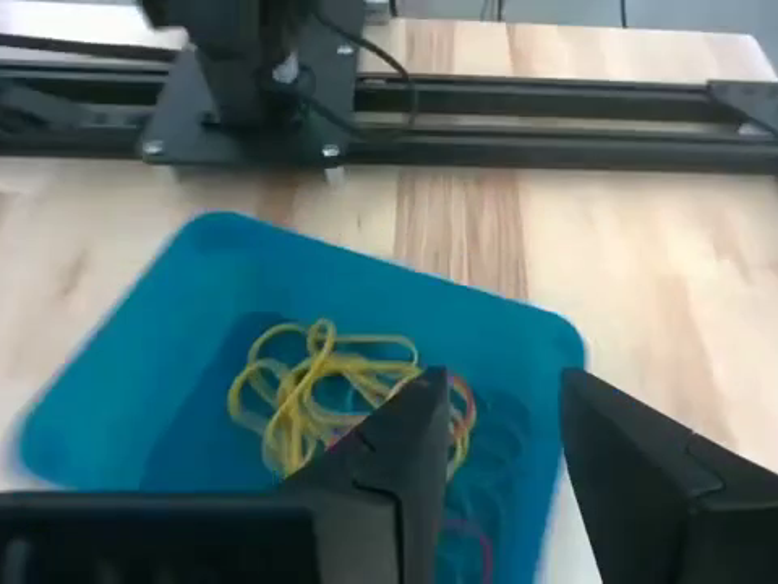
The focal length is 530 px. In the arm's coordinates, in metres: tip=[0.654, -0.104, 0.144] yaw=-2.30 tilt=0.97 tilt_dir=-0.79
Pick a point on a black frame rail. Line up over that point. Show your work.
Black frame rail: at (420, 145)
Where the gripper would land: (453, 528)
Gap right in the picture ≈ -0.024 m
Gap up in the picture ≈ 0.234 m
Picture right, in the arm's axes = (cos(yaw), sin(yaw)) = (cos(-2.30), sin(-2.30)) = (-0.666, -0.746)
Picture up, in the arm's axes = (-sin(yaw), cos(yaw)) = (0.746, -0.666)
Move = gap right × picture right + gap up × picture up = -0.024 × (-0.666, -0.746) + 0.234 × (0.746, -0.666) = (0.191, -0.138) m
Target = tip + move = (0.654, -0.104) + (0.191, -0.138) = (0.845, -0.242) m
Distance to move = √(0.191² + (-0.138)²) = 0.236 m
Lined up already (within 0.02 m)? 0.236 ≥ 0.02, so no
